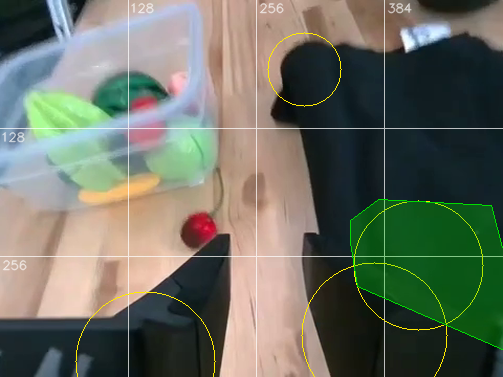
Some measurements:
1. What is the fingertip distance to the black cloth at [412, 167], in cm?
13.0 centimeters.
